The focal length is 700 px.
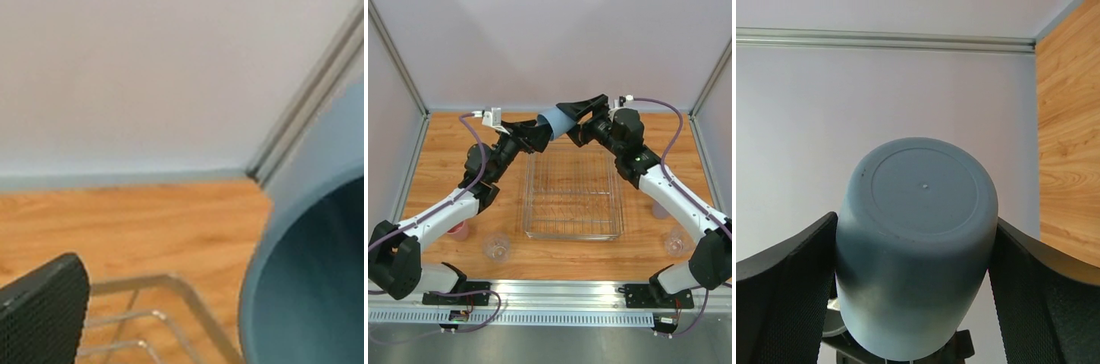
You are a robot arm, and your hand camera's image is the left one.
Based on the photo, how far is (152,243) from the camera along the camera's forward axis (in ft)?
2.342

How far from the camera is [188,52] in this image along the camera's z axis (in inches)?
28.52

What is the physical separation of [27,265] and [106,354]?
0.104 meters

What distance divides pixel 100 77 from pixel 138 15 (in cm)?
7.2

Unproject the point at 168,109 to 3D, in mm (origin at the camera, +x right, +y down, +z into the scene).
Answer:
(-13, -79, 773)

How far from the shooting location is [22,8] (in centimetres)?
57.8

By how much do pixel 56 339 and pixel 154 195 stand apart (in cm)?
64.1

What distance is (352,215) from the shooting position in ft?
0.575

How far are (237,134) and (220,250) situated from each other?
0.619 feet

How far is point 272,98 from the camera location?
86.9 centimetres

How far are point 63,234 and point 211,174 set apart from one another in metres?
0.282

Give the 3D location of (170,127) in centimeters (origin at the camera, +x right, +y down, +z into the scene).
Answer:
(-1.1, -6.1, 79.6)

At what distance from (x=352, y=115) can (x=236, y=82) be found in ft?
2.204

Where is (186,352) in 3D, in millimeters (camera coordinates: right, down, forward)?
(5, 149, 615)

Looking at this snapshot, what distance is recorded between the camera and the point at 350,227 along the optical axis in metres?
0.174

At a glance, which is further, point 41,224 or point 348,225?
point 41,224

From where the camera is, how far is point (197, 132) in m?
0.835

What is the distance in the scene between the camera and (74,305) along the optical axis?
14.8cm

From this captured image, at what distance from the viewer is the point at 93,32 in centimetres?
63.7
